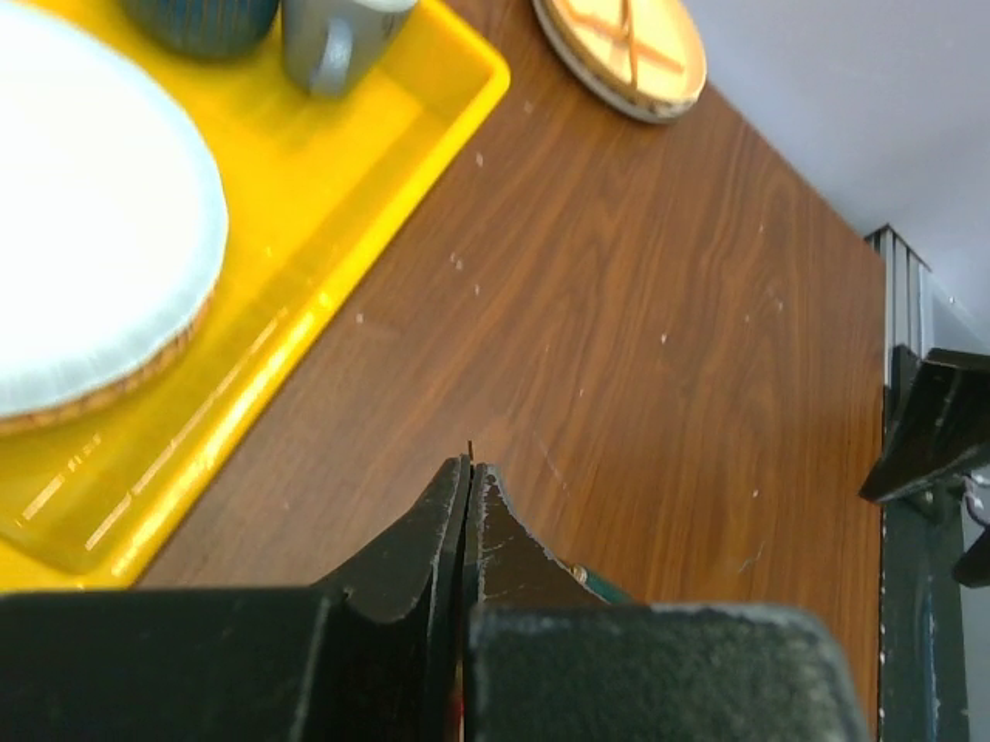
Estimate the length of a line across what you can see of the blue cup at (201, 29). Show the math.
Physical span ≈ 6.3 cm
Endpoints: (143, 29), (269, 29)
Span in the image = 269 - 143 = 126 px
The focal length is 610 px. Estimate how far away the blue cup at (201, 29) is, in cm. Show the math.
Distance = focal length * physical span / span in the image = 610 * 6.3 / 126 = 30.5 cm
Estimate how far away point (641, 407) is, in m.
0.439
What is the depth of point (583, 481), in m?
0.389
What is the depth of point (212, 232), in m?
0.262
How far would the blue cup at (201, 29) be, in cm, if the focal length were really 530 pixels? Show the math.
Distance = focal length * physical span / span in the image = 530 * 6.3 / 126 = 26.5 cm
